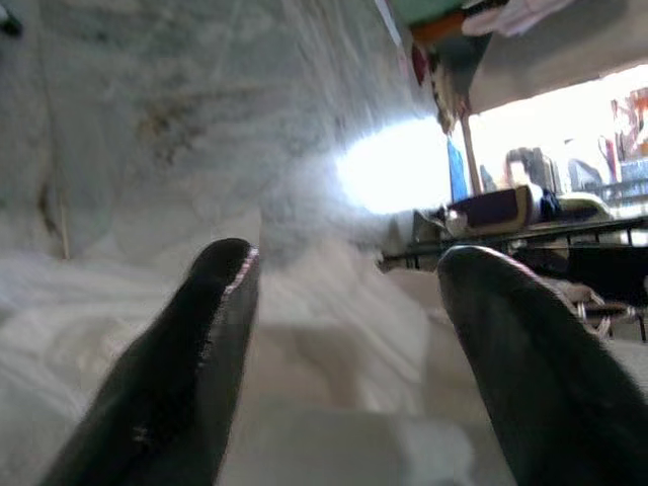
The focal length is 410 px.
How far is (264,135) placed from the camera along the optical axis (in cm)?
110.5

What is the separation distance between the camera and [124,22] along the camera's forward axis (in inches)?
32.32

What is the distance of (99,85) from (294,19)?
2.352ft

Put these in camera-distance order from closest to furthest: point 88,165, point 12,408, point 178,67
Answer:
point 12,408 → point 88,165 → point 178,67

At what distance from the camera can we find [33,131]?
0.666 m

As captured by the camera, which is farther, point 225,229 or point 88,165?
point 225,229

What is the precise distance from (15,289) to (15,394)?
158mm

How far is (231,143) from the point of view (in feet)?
3.283

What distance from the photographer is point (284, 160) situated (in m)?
1.166

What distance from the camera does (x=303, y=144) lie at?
4.093ft

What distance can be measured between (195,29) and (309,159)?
1.554ft

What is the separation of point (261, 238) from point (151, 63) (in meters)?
0.468

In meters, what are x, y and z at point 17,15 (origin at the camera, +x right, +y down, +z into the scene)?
(-0.506, -0.368, 0.660)

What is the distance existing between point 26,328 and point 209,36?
74.1 cm

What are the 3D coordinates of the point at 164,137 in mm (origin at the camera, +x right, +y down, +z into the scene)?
(-348, -222, 860)

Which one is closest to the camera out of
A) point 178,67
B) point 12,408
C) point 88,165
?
point 12,408

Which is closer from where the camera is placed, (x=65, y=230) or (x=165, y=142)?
(x=65, y=230)

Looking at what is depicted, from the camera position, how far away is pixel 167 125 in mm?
867

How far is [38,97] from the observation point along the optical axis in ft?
2.229

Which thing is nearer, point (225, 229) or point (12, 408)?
point (12, 408)

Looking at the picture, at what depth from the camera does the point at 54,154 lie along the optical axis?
2.258 ft

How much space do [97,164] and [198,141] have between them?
0.234 meters

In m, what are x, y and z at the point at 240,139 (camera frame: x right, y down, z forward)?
(-0.221, -0.259, 1.027)
